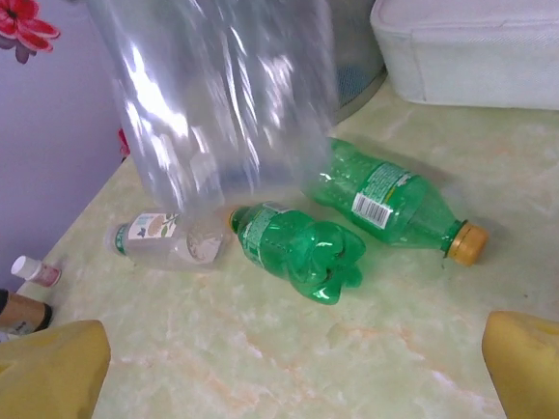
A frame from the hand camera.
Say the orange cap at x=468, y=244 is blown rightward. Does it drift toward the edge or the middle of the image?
The edge
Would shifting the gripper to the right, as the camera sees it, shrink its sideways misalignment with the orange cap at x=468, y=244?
Yes
